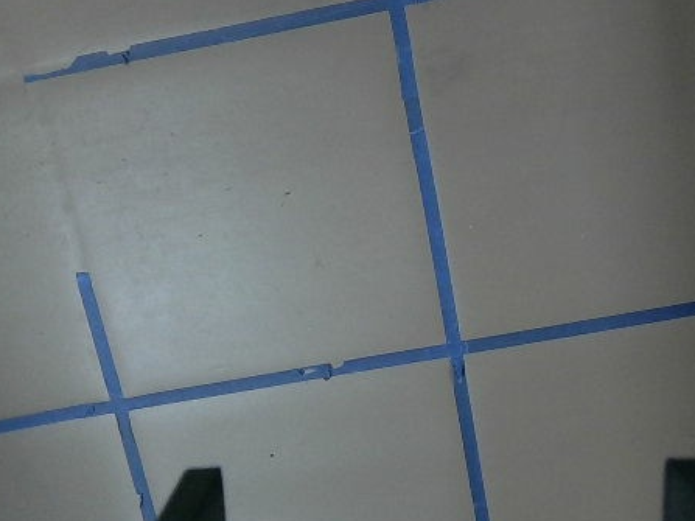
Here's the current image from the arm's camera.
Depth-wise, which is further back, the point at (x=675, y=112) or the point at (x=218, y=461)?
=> the point at (x=218, y=461)
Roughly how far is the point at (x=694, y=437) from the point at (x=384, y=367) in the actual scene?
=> 9.1 in
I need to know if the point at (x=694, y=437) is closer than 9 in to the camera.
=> no
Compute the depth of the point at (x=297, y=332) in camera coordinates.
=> 20.5 in
